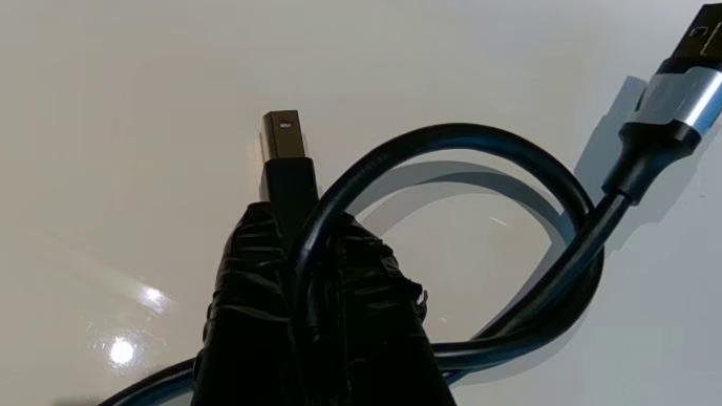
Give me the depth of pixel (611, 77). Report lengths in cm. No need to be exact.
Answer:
Close to 18 centimetres.
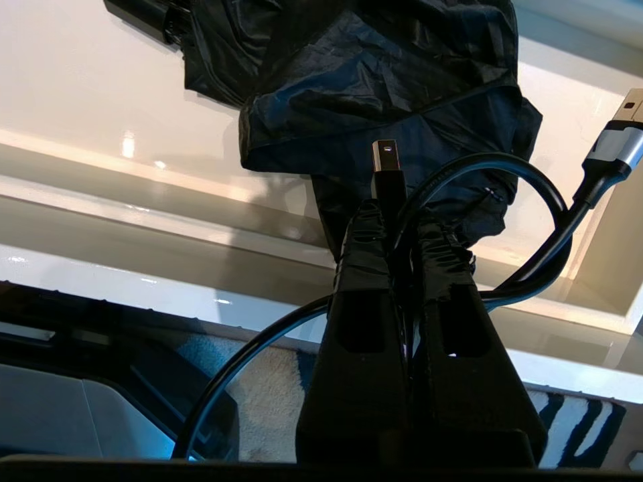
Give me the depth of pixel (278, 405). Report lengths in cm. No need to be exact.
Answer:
Close to 70 centimetres.
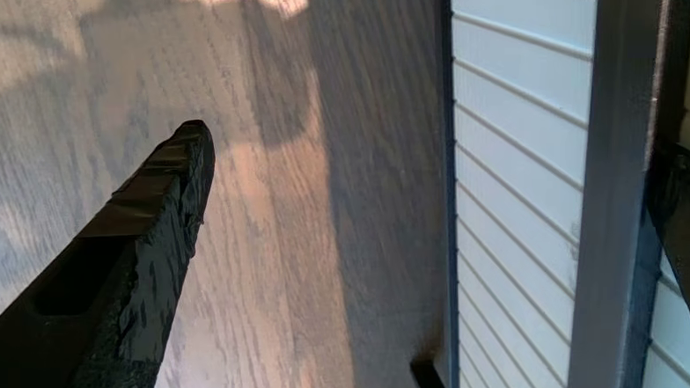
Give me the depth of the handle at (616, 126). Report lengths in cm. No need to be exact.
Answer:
Close to 13 centimetres.
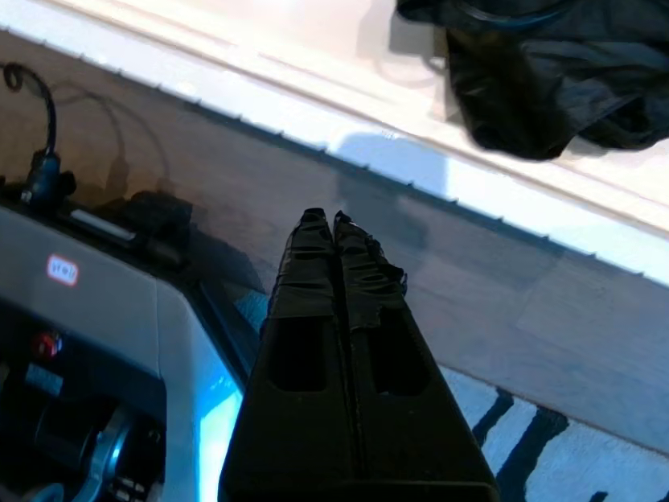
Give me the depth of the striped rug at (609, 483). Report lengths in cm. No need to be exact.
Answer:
Close to 70 centimetres.
